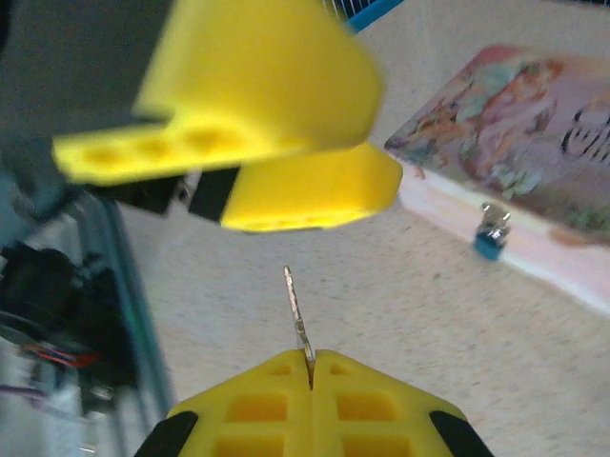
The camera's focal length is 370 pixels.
**Question:** To drag the tiny blue-teal padlock across to the pink illustrated tin box at (534, 143), does it go up or down in the image?
A) up B) down
**Answer:** A

**Question:** In the camera image, which side of the gripper is the tiny blue-teal padlock on: left or right?
A) left B) right
**Answer:** B

**Question:** Looking across the image horizontally, which side of the pink illustrated tin box at (534, 143) are the gripper fingers on?
A) right B) left
**Answer:** B

